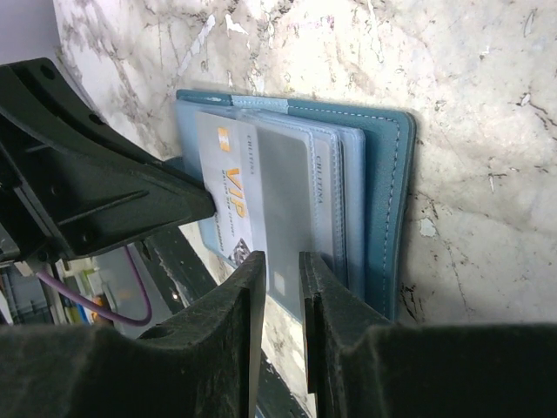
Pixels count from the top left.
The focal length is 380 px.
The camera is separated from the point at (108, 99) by 16.3 inches.
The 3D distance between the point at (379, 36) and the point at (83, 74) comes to 18.9 inches.
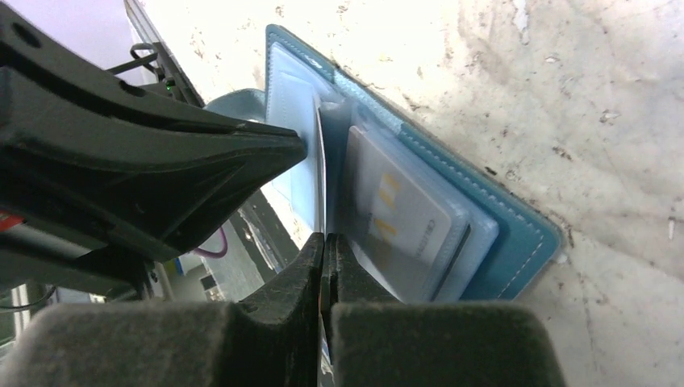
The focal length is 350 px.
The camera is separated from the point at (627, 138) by 2.8 inches.
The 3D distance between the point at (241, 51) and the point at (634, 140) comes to 8.4 inches.
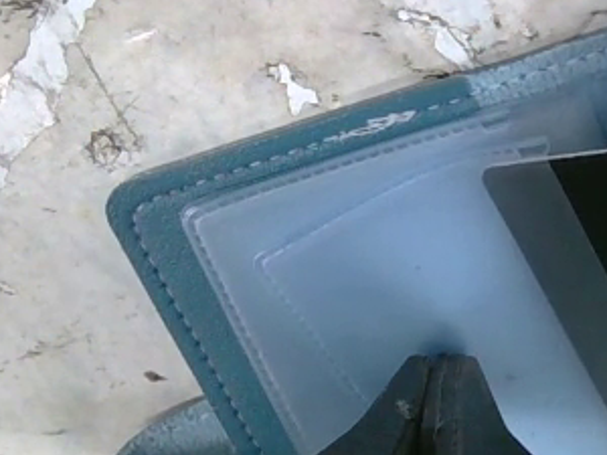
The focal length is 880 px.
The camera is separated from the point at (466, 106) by 5.1 inches.
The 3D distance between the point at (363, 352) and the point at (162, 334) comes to 1.4 inches.
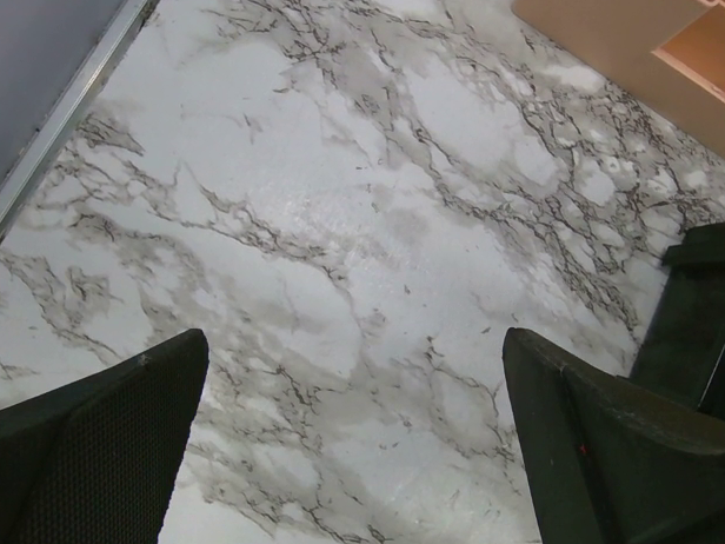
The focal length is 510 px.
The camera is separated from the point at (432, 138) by 12.5 inches.
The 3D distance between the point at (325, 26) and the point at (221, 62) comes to 2.7 inches.
